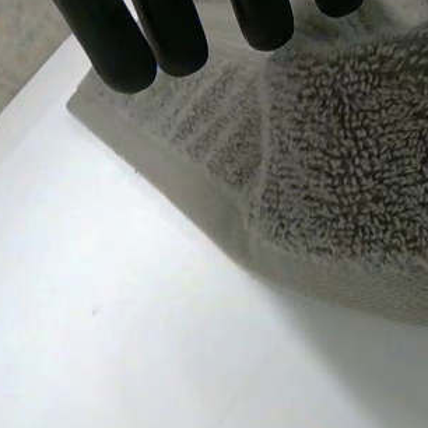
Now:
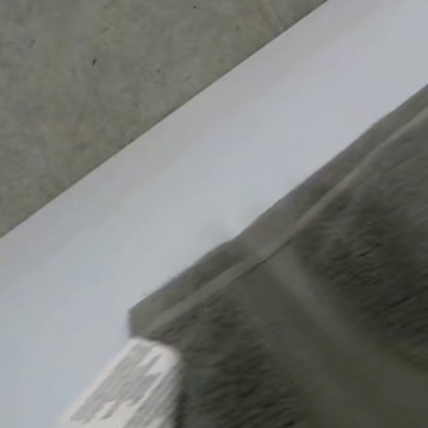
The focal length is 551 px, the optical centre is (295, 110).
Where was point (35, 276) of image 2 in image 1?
[17, 158]
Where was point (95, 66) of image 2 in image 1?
out of view
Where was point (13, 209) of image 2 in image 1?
out of view
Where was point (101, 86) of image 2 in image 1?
out of view
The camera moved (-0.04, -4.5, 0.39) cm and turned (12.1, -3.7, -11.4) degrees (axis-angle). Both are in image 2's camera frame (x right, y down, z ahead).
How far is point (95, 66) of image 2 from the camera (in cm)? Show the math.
In image 1: out of view, so can't triangulate
Depth by eye ≈ 61.4 cm
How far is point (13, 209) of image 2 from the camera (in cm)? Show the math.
In image 1: out of view, so can't triangulate
Depth by eye ≈ 60.0 cm
